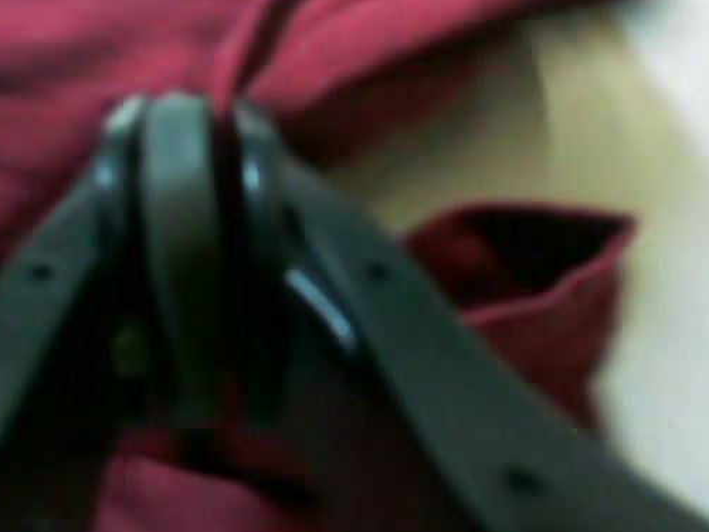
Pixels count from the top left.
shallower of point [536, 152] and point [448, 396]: point [448, 396]
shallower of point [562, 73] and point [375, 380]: point [375, 380]
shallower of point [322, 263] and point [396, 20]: point [322, 263]
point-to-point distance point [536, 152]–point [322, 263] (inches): 5
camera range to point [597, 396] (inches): 8
